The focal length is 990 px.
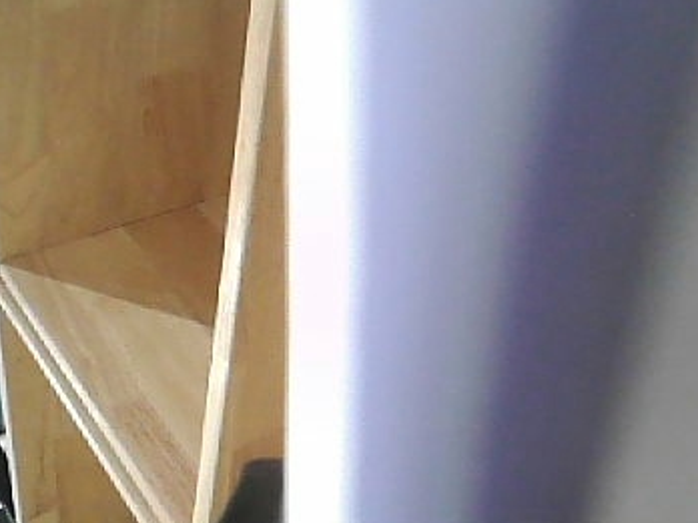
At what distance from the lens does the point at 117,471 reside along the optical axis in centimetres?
56.9

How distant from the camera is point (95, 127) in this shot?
0.63m

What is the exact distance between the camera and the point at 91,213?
0.67 m

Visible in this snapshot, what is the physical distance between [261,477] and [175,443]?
19.05 inches

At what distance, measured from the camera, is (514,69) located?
0.05 m

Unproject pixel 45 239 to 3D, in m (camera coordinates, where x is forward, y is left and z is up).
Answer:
(0.661, 0.204, 0.015)

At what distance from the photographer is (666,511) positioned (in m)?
0.28

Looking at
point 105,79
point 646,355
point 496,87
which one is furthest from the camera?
point 105,79

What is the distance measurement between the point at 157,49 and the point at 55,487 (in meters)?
0.39

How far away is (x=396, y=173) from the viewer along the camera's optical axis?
0.160ft

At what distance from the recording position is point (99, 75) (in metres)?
0.61

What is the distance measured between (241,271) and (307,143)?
1.181 ft

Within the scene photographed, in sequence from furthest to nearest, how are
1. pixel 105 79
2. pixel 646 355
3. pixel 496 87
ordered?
pixel 105 79 → pixel 646 355 → pixel 496 87

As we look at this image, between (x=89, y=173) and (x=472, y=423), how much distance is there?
24.74 inches

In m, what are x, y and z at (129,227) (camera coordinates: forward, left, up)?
(0.693, 0.154, 0.024)

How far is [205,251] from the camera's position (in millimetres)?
692

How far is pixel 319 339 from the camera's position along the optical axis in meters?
0.05

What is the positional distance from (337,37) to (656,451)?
0.765 feet

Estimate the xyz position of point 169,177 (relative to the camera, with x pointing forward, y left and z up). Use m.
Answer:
(0.692, 0.125, 0.059)

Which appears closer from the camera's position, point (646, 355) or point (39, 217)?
point (646, 355)

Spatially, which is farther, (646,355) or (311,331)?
(646,355)

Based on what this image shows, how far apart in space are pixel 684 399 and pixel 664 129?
8.9 cm

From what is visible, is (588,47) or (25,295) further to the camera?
(25,295)
